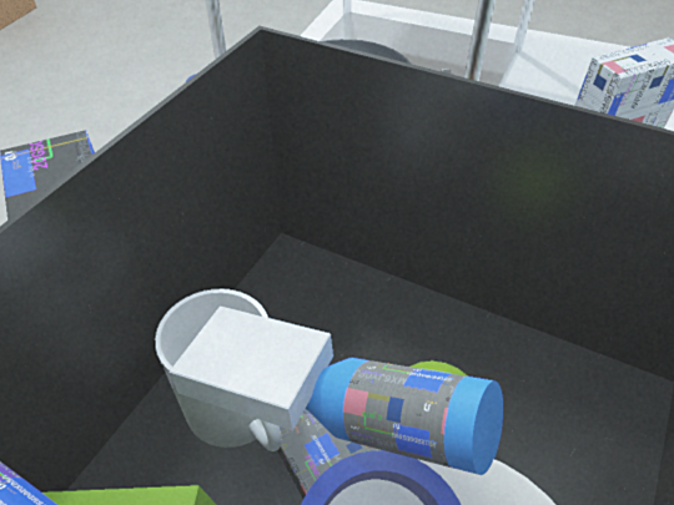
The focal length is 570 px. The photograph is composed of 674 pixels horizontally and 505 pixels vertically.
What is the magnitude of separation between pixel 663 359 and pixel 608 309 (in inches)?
2.59

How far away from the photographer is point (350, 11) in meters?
0.947

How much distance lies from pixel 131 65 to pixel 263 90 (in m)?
1.810

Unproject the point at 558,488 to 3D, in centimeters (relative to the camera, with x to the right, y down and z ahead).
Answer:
(16.7, 17.8, 41.7)

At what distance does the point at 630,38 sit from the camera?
7.267 feet

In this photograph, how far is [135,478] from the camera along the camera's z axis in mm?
420

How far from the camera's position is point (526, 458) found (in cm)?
43.3

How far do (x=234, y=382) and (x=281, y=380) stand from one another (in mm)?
28

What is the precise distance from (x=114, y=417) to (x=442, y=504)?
26.8 cm

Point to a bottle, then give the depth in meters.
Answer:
(411,412), 0.299 meters

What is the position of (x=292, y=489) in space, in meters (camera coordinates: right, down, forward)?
(-0.033, 0.179, 0.415)

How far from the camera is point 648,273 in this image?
426 mm

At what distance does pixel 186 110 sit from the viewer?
400 millimetres

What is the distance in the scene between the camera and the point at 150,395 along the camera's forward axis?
1.542ft

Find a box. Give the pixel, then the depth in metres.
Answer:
[253, 365], 0.336 metres

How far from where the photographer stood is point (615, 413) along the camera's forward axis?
18.14 inches
